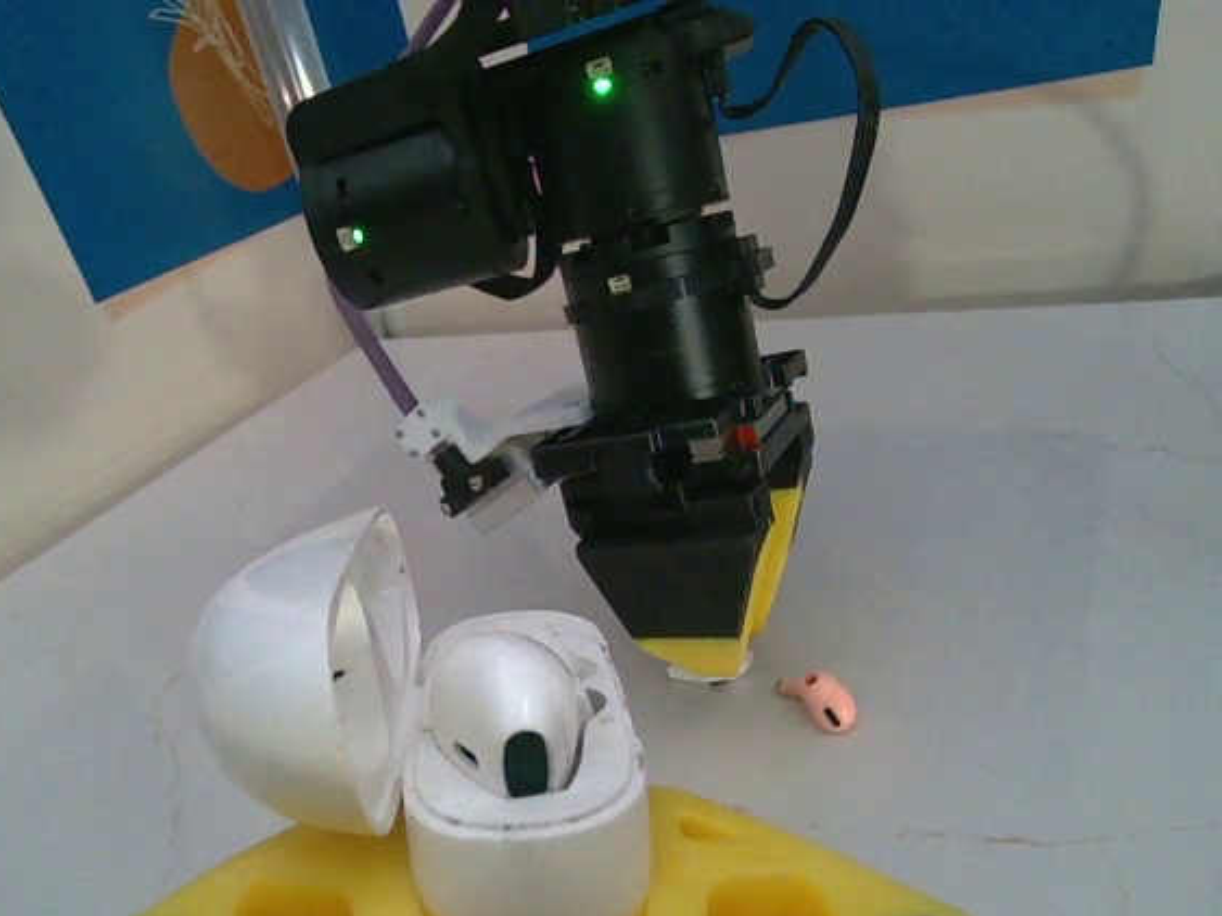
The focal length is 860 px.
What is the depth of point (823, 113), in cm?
60.7
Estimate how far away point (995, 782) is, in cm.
26.0
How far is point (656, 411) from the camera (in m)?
0.263
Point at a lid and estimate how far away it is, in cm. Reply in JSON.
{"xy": [307, 645], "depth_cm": 6.9}
